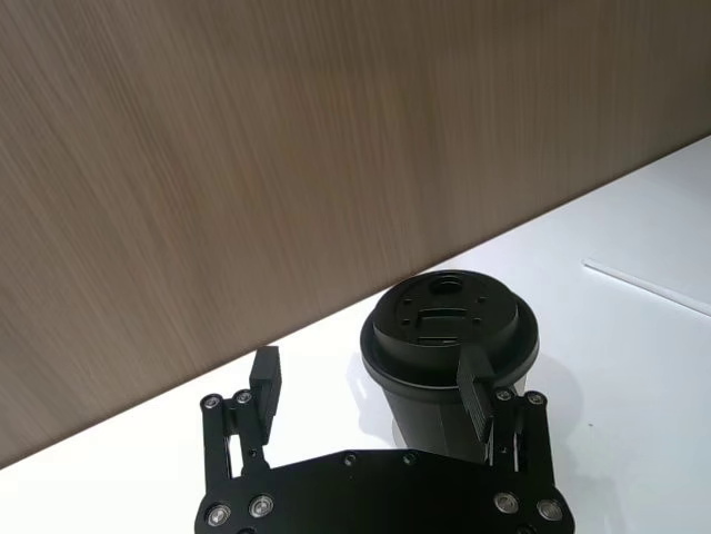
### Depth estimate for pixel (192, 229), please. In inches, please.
Maybe 13.2 inches.

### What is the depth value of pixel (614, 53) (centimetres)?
Estimated at 45.6 centimetres.

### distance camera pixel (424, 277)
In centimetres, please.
23.5 centimetres from the camera.

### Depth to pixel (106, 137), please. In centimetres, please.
Looks like 28.7 centimetres.

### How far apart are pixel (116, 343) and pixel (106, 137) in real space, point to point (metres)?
About 0.158 metres, straight-line.

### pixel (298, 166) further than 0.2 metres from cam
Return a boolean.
true

